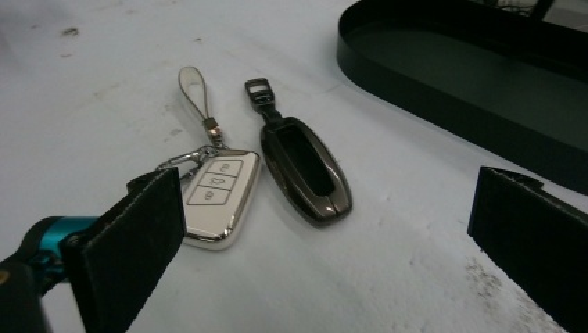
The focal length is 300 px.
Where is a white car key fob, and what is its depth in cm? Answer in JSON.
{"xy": [217, 194], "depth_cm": 17.8}
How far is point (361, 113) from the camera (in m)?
0.24
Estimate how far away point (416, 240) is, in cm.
17.1
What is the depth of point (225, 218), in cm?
16.8
